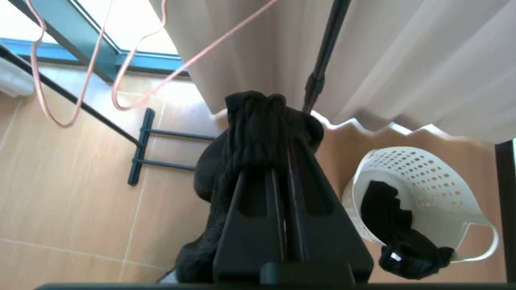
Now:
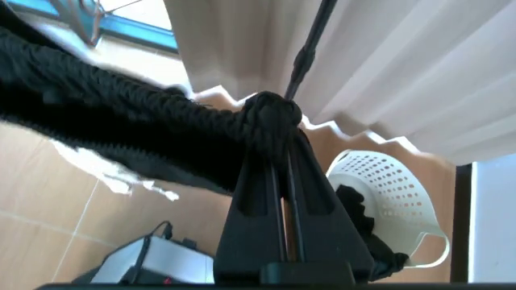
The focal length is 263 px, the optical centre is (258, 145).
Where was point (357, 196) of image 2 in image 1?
[390, 189]
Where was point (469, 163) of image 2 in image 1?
[509, 140]
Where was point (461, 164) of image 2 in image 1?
[500, 142]
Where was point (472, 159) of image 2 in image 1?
[511, 136]
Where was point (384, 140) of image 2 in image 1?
[411, 131]
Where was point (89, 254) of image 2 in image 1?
[140, 279]
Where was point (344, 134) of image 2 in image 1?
[368, 130]
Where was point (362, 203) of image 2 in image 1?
[396, 196]
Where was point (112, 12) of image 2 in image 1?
[126, 50]
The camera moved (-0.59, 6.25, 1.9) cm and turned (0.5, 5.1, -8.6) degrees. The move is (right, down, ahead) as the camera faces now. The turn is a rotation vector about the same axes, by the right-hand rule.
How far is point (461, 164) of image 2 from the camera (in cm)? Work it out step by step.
Match in image 1: (500, 142)
Lens distortion: small
Corrected for the turn = (500, 142) rotated by (-0.5, -5.1, 8.6) degrees = (458, 176)
Disparity in y = 176 - 164 = 12 px
Pixels from centre = 176 - 145 = 31 px
Depth = (focal length × move down - pixels from centre × move ahead) / disparity = (263 × 6.25 - 31 × 1.9) / 12 = (1643.75 - 58.9) / 12 = 1584.85 / 12 = 132.1 cm
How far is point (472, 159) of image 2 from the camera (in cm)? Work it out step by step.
Match in image 1: (511, 136)
Lens distortion: small
Corrected for the turn = (511, 136) rotated by (-0.5, -5.1, 8.6) degrees = (468, 172)
Disparity in y = 172 - 159 = 13 px
Pixels from centre = 172 - 145 = 27 px
Depth = (focal length × move down - pixels from centre × move ahead) / disparity = (263 × 6.25 - 27 × 1.9) / 13 = (1643.75 - 51.3) / 13 = 1592.45 / 13 = 122.5 cm
